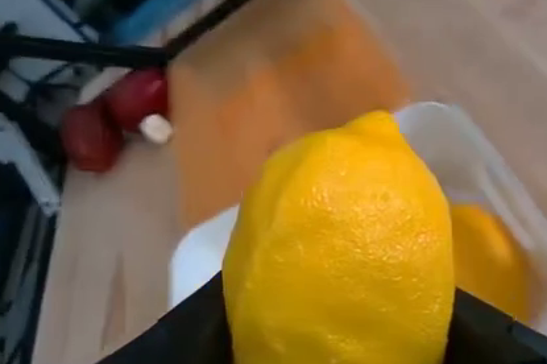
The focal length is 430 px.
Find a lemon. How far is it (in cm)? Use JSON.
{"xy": [338, 267], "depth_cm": 7.3}
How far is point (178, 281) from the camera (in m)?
0.27
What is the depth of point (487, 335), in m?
0.07
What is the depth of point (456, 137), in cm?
23.3
